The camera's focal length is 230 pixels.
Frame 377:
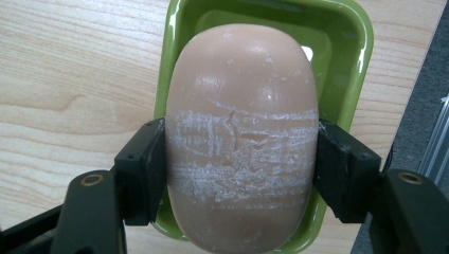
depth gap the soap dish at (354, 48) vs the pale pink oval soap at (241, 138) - 3.7 centimeters
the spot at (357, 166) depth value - 6.7 centimeters
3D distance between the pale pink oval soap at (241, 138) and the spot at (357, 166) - 3.5 centimeters
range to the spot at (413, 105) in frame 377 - 83.5 centimeters
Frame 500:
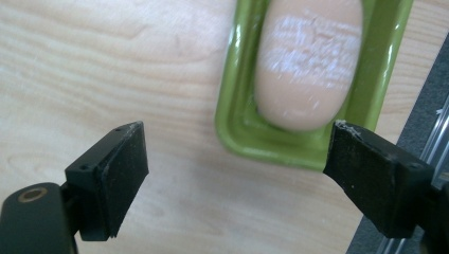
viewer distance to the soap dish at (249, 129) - 14.8 centimeters
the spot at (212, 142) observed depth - 17.2 centimeters
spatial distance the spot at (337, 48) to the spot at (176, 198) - 14.9 centimeters
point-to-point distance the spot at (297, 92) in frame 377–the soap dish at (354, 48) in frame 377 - 5.8 centimeters
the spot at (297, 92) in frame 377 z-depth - 7.3 centimeters
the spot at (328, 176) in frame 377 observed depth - 7.9 centimeters
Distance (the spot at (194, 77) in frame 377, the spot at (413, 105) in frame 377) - 103.9 centimeters
